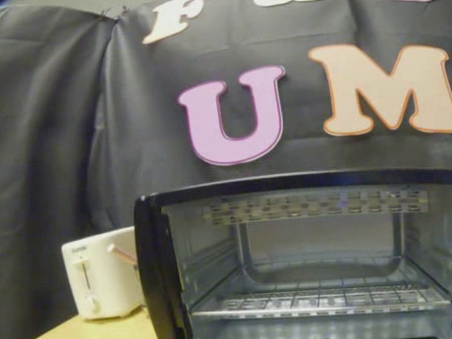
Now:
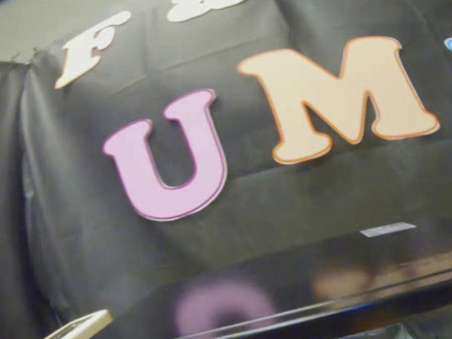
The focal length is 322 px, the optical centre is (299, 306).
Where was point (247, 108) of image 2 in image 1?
[309, 86]
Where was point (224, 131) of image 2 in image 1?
[287, 101]
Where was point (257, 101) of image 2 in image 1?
[319, 82]
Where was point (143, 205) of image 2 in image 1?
[203, 150]
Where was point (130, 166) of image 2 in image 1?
[199, 116]
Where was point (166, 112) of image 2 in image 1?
[240, 78]
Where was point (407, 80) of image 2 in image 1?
[447, 86]
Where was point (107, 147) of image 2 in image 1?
[182, 98]
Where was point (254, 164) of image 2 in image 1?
[306, 131]
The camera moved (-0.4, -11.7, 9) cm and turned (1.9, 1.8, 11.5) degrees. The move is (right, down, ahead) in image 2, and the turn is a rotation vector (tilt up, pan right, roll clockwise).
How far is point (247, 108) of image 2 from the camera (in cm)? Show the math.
Match in image 1: (309, 86)
Lens distortion: too large to triangulate
Depth ≈ 52.8 cm
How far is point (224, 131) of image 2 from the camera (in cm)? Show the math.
Match in image 1: (287, 101)
Lens distortion: too large to triangulate
Depth ≈ 55.5 cm
